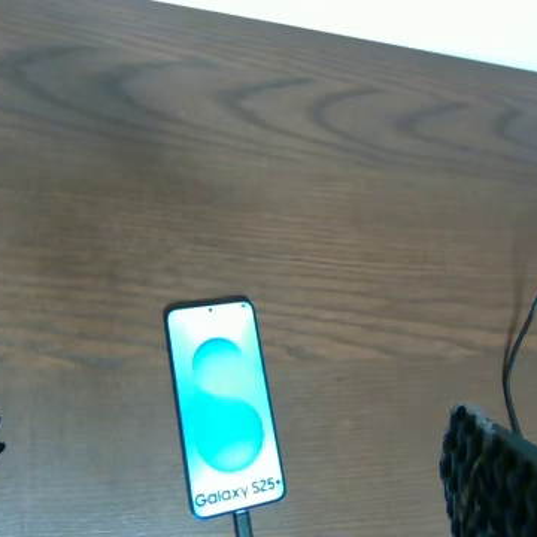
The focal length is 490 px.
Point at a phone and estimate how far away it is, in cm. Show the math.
Location: (220, 378)
Endpoints: (208, 301), (240, 509)
Size in pixels = √((240 − 208)² + (509 − 301)²) = 210 px
Physical size ≈ 15.9 cm
Depth = focal length × physical size ÷ size in pixels = 490 × 15.9 ÷ 210 = 37.1 cm
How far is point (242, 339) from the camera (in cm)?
39.3
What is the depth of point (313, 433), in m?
0.40
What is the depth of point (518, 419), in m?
0.46
